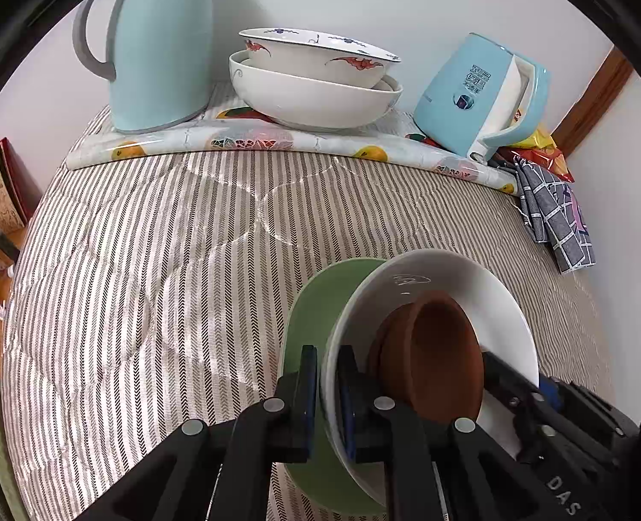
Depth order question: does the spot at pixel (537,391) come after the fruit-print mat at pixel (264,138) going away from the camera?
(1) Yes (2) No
2

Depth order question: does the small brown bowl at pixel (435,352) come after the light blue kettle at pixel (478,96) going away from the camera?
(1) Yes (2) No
2

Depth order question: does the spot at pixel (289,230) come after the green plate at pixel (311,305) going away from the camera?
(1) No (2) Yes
2

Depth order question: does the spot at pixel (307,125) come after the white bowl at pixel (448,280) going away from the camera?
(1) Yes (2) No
1

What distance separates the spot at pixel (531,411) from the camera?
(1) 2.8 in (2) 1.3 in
1

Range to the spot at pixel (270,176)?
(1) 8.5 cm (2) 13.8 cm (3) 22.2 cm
3

